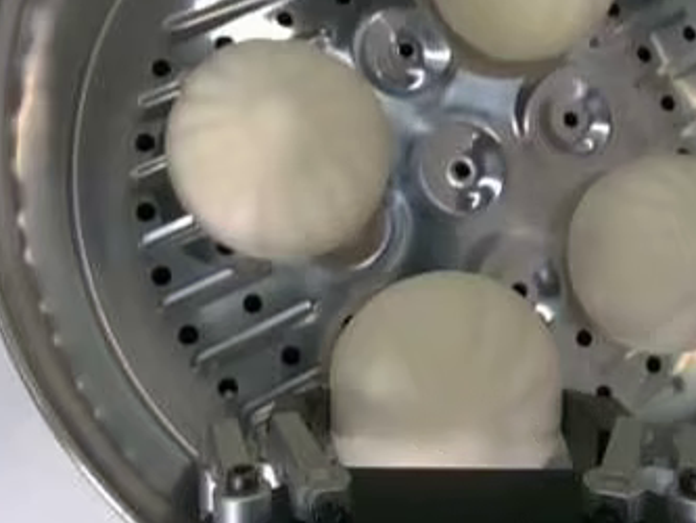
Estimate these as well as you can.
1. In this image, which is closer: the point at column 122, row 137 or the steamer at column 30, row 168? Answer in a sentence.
For the point at column 122, row 137 versus the steamer at column 30, row 168, closer to the camera is the steamer at column 30, row 168.
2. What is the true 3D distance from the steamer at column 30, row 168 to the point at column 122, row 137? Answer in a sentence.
The estimated distance from the point at column 122, row 137 to the steamer at column 30, row 168 is 5 centimetres.
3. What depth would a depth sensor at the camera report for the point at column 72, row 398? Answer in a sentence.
The distance from the camera to the point at column 72, row 398 is 18 centimetres.
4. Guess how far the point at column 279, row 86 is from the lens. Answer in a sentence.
From the viewpoint of this photo, the point at column 279, row 86 is 21 centimetres away.
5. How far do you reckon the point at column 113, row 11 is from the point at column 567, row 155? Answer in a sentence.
The direct distance between the point at column 113, row 11 and the point at column 567, row 155 works out to 18 centimetres.
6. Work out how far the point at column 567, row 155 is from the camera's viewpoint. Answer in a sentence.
The distance between the lens and the point at column 567, row 155 is 27 centimetres.
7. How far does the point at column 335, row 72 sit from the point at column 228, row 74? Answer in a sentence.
The actual distance between the point at column 228, row 74 and the point at column 335, row 72 is close to 3 centimetres.
